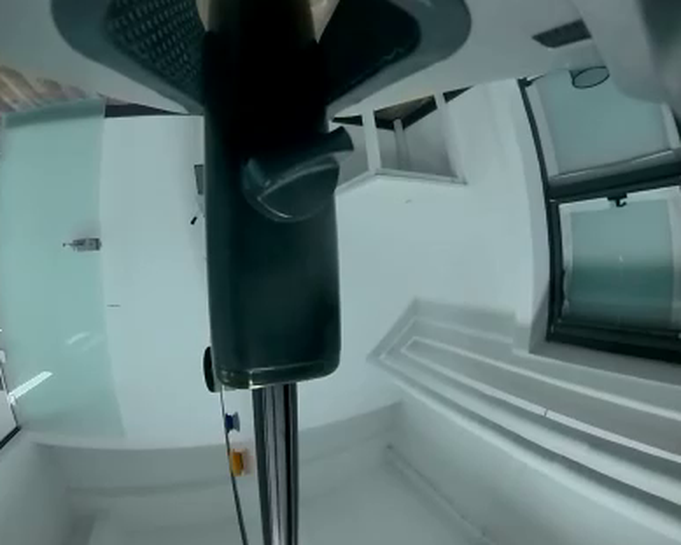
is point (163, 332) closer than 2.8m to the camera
yes
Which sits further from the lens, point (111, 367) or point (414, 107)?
point (414, 107)
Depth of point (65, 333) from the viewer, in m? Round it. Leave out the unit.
1.1
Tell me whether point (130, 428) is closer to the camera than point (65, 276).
no
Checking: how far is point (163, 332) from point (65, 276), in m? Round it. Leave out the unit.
0.8
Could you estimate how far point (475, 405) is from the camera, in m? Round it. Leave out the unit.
1.6
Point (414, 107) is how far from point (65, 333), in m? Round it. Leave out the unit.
3.2
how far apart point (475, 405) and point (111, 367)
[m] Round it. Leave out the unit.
2.3
